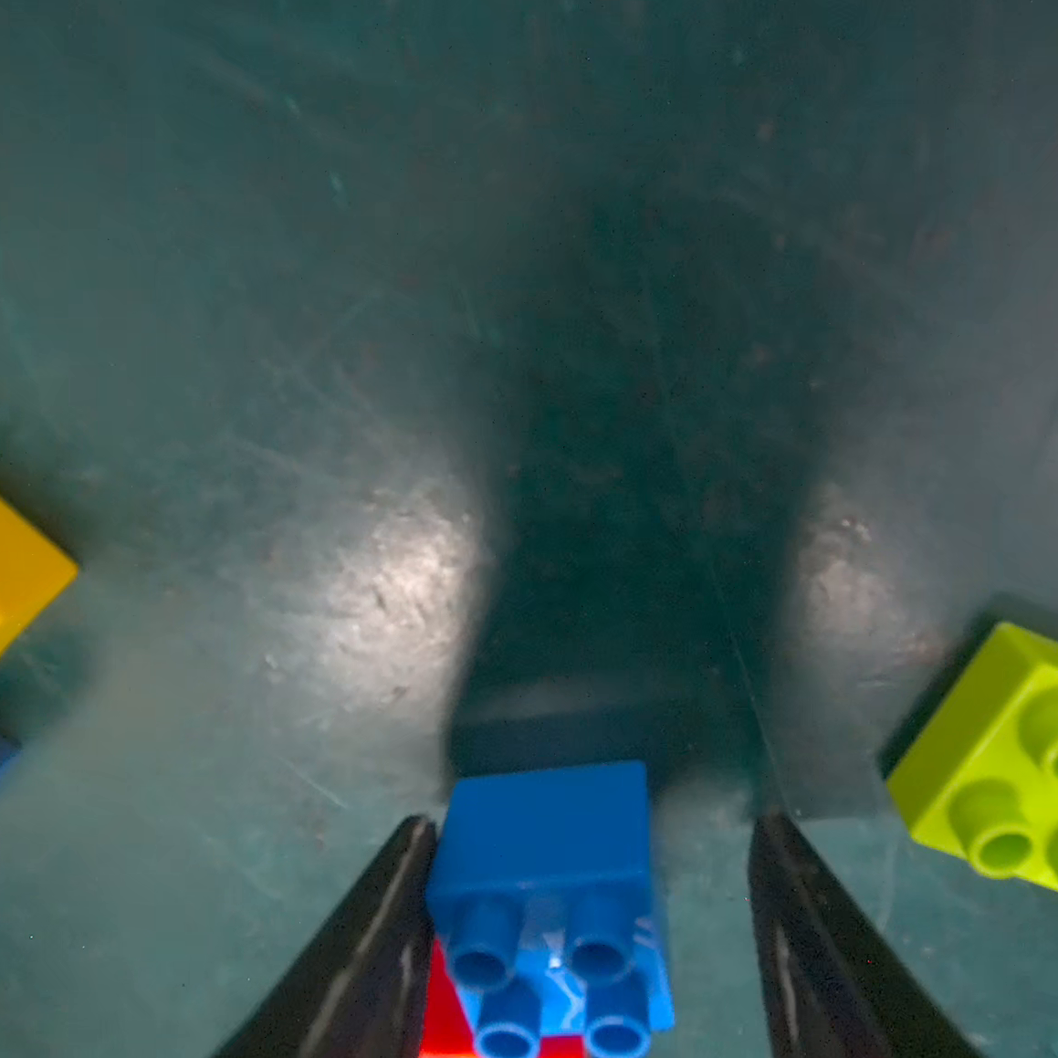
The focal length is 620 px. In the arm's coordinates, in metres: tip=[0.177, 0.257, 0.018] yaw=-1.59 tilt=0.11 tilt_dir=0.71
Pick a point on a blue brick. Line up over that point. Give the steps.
Blue brick: pixel (541, 832)
Spot straight below the gripper: (575, 859)
Gap right in the image ≈ -0.004 m
Gap up in the image ≈ 0.012 m
Image right, in the arm's axes = (cos(yaw), sin(yaw)) = (cos(-1.59), sin(-1.59)) = (-0.019, -1.000)
Image up, in the arm's axes = (-sin(yaw), cos(yaw)) = (1.000, -0.019)
Move = gap right × image right + gap up × image up = -0.004 × (-0.019, -1.000) + 0.012 × (1.000, -0.019) = (0.012, 0.004) m
New position = tip + move = (0.177, 0.257) + (0.012, 0.004) = (0.189, 0.261) m
Length of the move = √(0.012² + 0.004²) = 0.013 m
Lined up before moving (within 0.02 m)? 0.013 < 0.02, so yes
